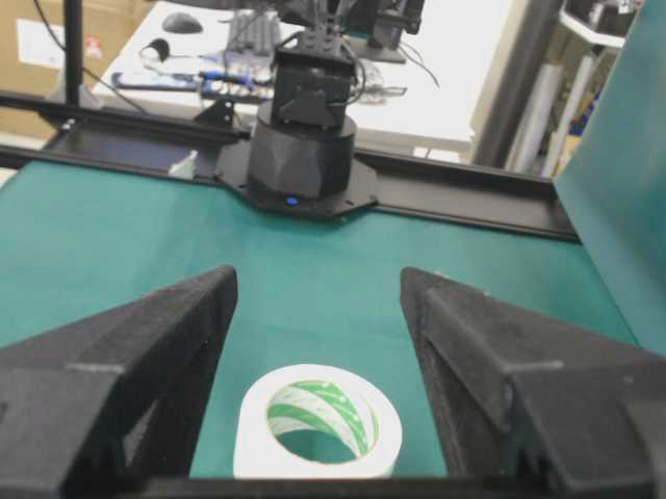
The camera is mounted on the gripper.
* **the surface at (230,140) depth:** 830 mm
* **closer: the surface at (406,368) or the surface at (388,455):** The surface at (388,455)
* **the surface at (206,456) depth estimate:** 449 mm
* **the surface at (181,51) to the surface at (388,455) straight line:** 942 mm
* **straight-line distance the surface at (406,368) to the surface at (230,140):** 410 mm
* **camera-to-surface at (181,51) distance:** 1173 mm
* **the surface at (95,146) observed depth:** 775 mm
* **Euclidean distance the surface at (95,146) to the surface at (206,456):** 460 mm
